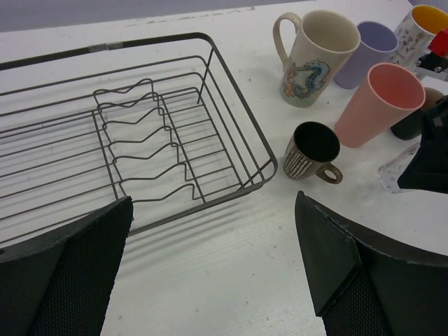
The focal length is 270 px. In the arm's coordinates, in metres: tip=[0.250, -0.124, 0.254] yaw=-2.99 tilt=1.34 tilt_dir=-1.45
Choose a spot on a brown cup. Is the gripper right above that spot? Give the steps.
Brown cup: pixel (313, 147)
Spot straight below the gripper: (198, 276)
Offset right in the image ~ 0.165 m
Offset up in the image ~ 0.179 m
Image right, in the arm's axes = (cos(yaw), sin(yaw)) = (cos(-2.99), sin(-2.99)) = (-0.989, -0.151)
Image up, in the arm's axes = (-sin(yaw), cos(yaw)) = (0.151, -0.989)
Move = offset right * image right + offset up * image up = 0.165 * (-0.989, -0.151) + 0.179 * (0.151, -0.989) = (-0.136, -0.202) m
Target = tip + move = (0.250, -0.124) + (-0.136, -0.202) = (0.114, -0.326) m
Distance to move = sqrt((-0.136)**2 + (-0.202)**2) = 0.244 m
Lined up (within 0.02 m)? 0.244 >= 0.02, so no
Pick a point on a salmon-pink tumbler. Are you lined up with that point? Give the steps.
Salmon-pink tumbler: pixel (390, 92)
Spot straight below the gripper: (198, 276)
Offset right in the image ~ 0.288 m
Offset up in the image ~ 0.261 m
Image right, in the arm's axes = (cos(yaw), sin(yaw)) = (cos(-2.99), sin(-2.99)) = (-0.989, -0.151)
Image up, in the arm's axes = (-sin(yaw), cos(yaw)) = (0.151, -0.989)
Move = offset right * image right + offset up * image up = 0.288 * (-0.989, -0.151) + 0.261 * (0.151, -0.989) = (-0.245, -0.302) m
Target = tip + move = (0.250, -0.124) + (-0.245, -0.302) = (0.005, -0.426) m
Distance to move = sqrt((-0.245)**2 + (-0.302)**2) = 0.389 m
Lined up (within 0.02 m)? 0.389 >= 0.02, so no
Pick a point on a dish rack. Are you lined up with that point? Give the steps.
Dish rack: pixel (59, 166)
Spot straight below the gripper: (198, 276)
Offset right in the image ~ -0.210 m
Offset up in the image ~ 0.148 m
Image right, in the arm's axes = (cos(yaw), sin(yaw)) = (cos(-2.99), sin(-2.99)) = (-0.989, -0.151)
Image up, in the arm's axes = (-sin(yaw), cos(yaw)) = (0.151, -0.989)
Move = offset right * image right + offset up * image up = -0.210 * (-0.989, -0.151) + 0.148 * (0.151, -0.989) = (0.230, -0.115) m
Target = tip + move = (0.250, -0.124) + (0.230, -0.115) = (0.480, -0.239) m
Distance to move = sqrt(0.230**2 + (-0.115)**2) = 0.257 m
Lined up (within 0.02 m)? 0.257 >= 0.02, so no
